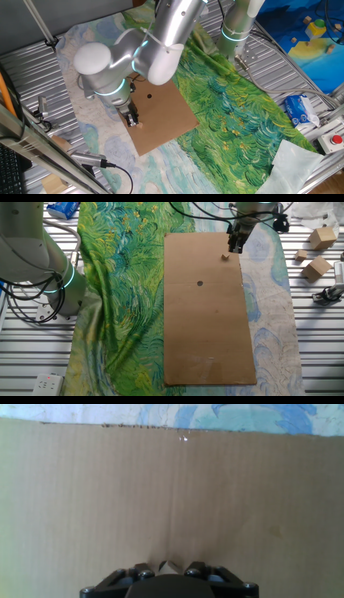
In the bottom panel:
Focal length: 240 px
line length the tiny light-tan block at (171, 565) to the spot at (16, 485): 19.4 cm.
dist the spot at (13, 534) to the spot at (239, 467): 26.2 cm.
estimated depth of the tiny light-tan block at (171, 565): 25.8 cm.
